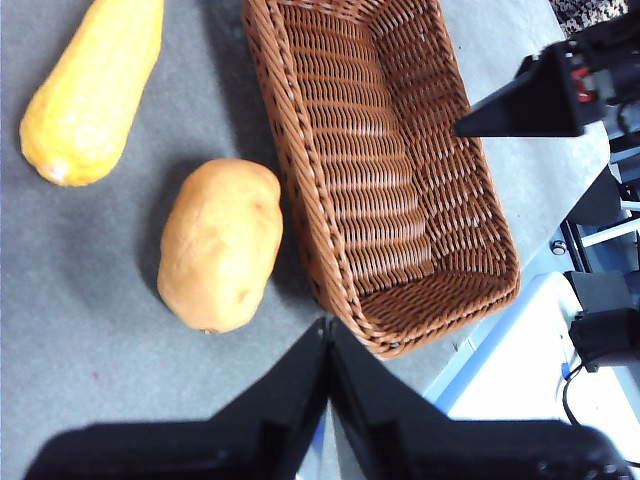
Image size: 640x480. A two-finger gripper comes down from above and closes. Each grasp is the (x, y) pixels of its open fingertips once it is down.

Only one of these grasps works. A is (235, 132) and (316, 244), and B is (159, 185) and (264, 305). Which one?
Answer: B

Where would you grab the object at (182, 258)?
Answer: [[145, 215], [274, 269]]

